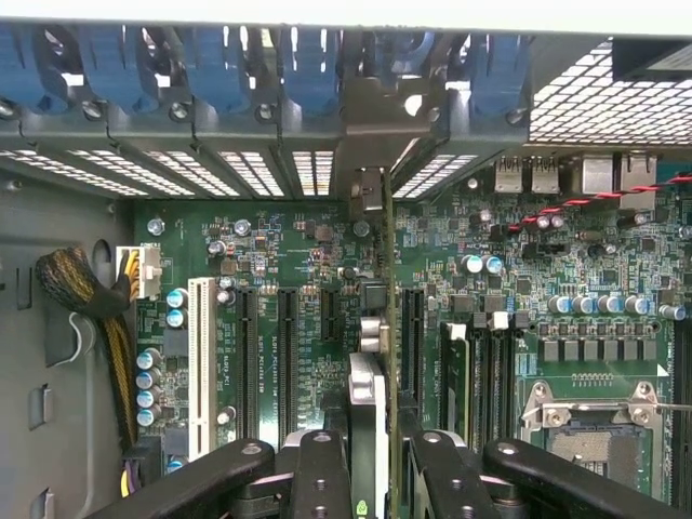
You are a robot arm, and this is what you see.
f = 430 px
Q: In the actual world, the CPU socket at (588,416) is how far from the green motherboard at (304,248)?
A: About 16.9cm.
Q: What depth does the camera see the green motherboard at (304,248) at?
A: About 21.2cm.
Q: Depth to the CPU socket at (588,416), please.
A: About 21.7cm.
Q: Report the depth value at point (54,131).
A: About 10.0cm.
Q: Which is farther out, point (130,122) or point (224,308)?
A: Point (224,308).
